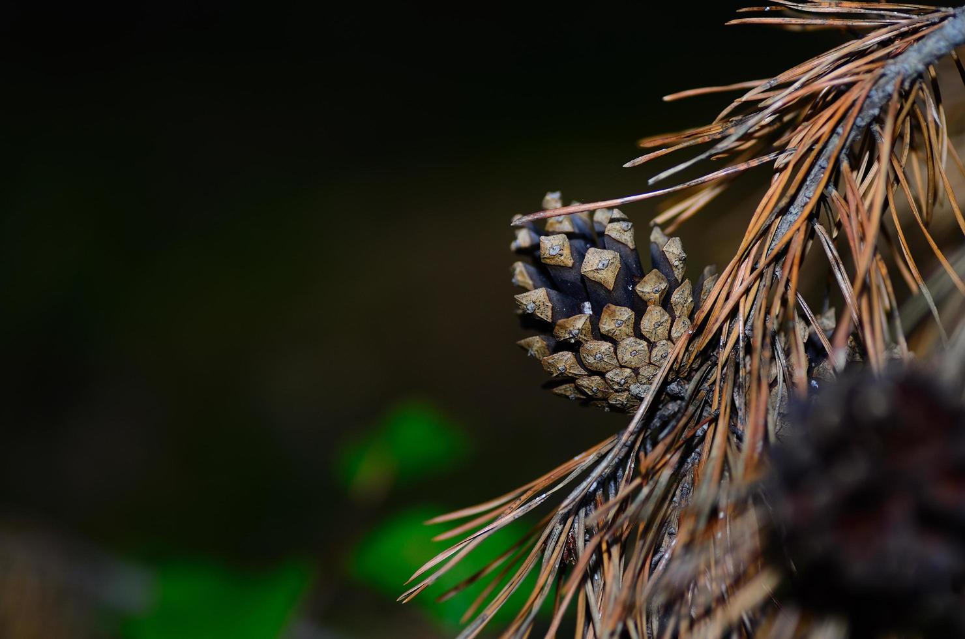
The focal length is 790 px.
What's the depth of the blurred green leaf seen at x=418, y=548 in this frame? 0.218 meters
